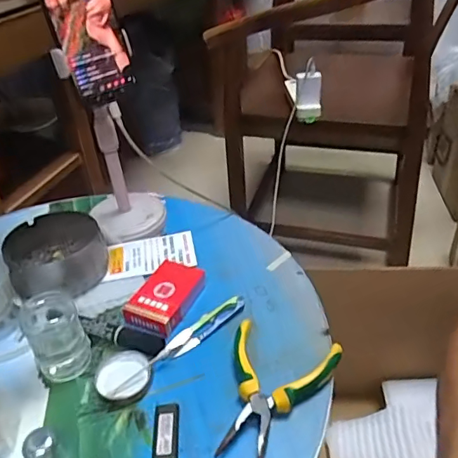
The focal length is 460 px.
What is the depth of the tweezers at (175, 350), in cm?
48.0
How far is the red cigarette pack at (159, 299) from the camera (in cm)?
52.1
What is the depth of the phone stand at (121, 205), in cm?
59.1
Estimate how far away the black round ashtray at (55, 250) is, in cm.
56.4
